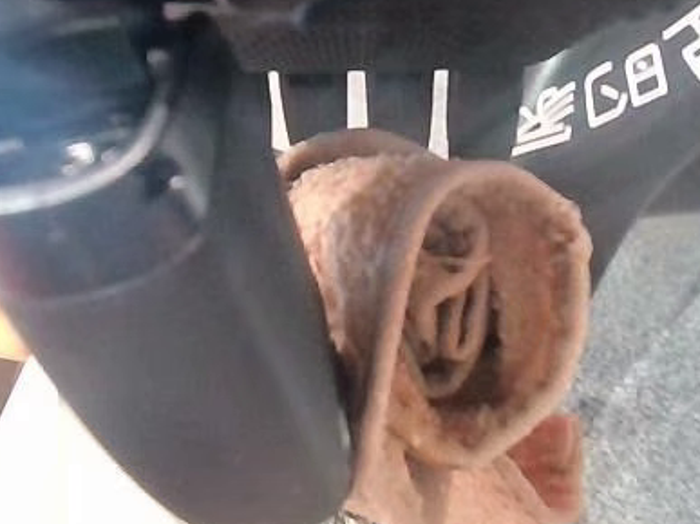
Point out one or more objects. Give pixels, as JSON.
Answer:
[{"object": "cloth", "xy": [465, 315]}]

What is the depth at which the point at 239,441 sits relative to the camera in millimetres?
69

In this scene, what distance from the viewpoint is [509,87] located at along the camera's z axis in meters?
0.088

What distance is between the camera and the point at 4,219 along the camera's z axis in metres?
0.049

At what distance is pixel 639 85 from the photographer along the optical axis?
0.552 ft

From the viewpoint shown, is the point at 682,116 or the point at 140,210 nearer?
the point at 140,210

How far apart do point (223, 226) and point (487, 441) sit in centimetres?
5.3

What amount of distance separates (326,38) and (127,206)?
0.092 ft

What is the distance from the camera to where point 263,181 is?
61 mm

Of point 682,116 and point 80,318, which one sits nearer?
point 80,318

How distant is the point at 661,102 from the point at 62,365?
0.174 metres

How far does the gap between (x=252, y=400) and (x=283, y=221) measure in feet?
0.071

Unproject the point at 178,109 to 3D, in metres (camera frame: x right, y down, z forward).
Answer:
(-0.016, -0.014, 0.050)

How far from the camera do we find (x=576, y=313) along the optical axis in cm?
8.4

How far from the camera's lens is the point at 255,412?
67 mm

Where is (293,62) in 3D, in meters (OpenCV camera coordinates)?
(-0.007, -0.025, 0.065)

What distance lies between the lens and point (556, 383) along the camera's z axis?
8.5 cm
